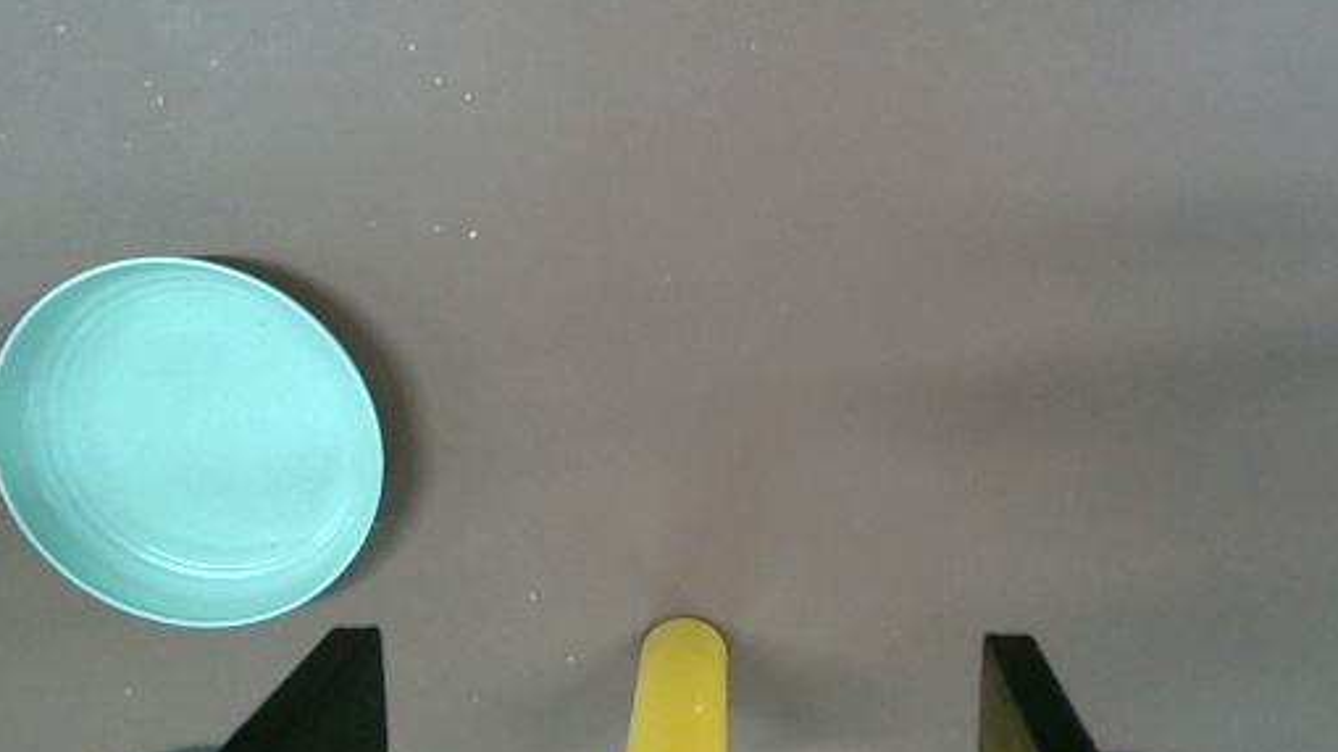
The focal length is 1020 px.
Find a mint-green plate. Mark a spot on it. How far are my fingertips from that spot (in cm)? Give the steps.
Where the fingertips would meet: pixel (694, 656), depth ≈ 16.4 cm
Mint-green plate: pixel (185, 432), depth ≈ 53.2 cm
Ahead = object depth - fingertip depth = 53.2 - 16.4 = 36.8 cm
Right of the fingertips ≈ -29.2 cm
Down from the fingertips ≈ 1.8 cm
Straight-line distance = √(ahead² + right² + down²) = √(36.8² + (-29.2)² + 1.8²) = 47.0 cm
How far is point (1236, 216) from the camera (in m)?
0.51
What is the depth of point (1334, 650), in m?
0.57
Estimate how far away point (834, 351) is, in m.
0.53
